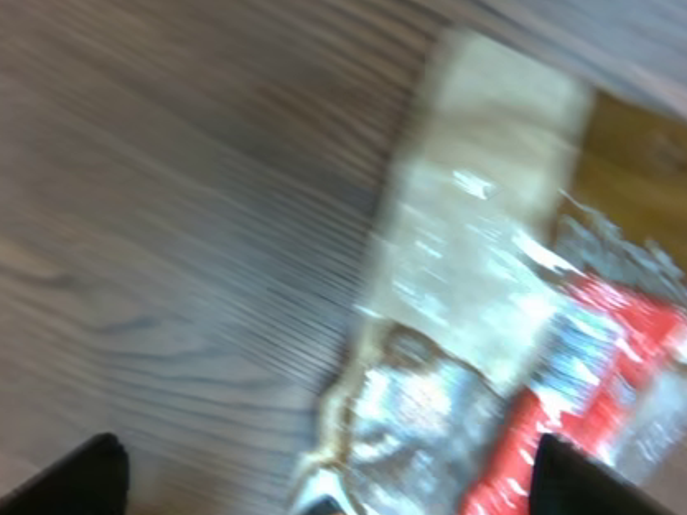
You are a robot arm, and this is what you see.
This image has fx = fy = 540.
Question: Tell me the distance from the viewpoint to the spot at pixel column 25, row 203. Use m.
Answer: 0.213 m

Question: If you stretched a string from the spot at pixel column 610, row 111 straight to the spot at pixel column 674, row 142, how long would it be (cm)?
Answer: 2.3 cm

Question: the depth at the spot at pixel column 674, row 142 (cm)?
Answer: 17.4 cm

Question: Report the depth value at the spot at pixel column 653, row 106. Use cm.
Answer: 17.3 cm

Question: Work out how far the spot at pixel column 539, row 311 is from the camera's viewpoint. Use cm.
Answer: 17.3 cm

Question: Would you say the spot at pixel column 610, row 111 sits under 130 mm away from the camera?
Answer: Nope

